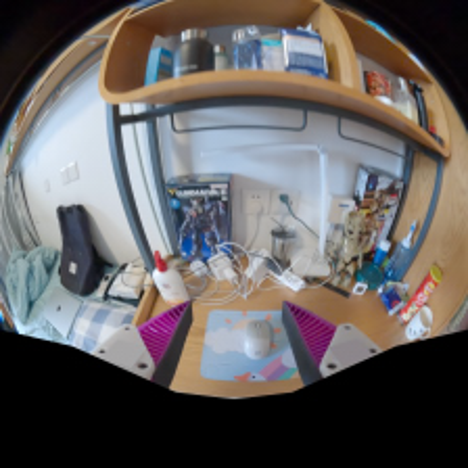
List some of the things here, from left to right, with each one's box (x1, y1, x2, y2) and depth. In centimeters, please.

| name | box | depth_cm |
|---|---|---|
| white bottle with red cap | [153, 251, 190, 305] | 44.0 |
| Gundam model box | [165, 173, 232, 261] | 51.6 |
| blue mouse pad | [201, 309, 299, 382] | 39.0 |
| white computer mouse | [244, 320, 272, 359] | 39.1 |
| white power strip | [270, 270, 305, 292] | 52.6 |
| beige robot figure | [332, 211, 370, 286] | 49.3 |

